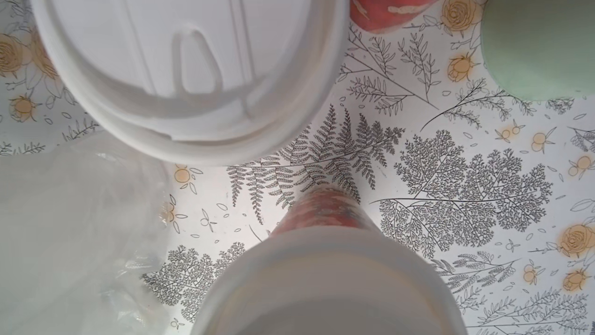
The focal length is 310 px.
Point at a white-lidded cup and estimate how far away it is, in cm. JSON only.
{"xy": [192, 12], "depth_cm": 8.0}
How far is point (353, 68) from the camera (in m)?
0.26
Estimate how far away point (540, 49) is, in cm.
20.7
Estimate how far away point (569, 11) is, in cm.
17.3
